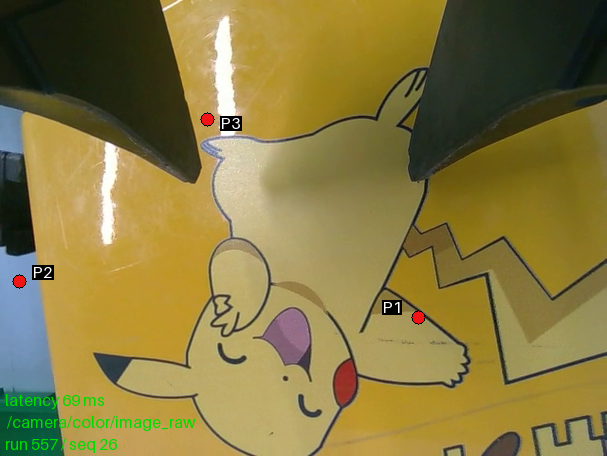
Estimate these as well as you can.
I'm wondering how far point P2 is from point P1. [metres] 0.619 meters
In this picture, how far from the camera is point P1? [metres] 0.155 meters
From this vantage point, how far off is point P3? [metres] 0.189 meters
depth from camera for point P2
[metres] 0.552 meters
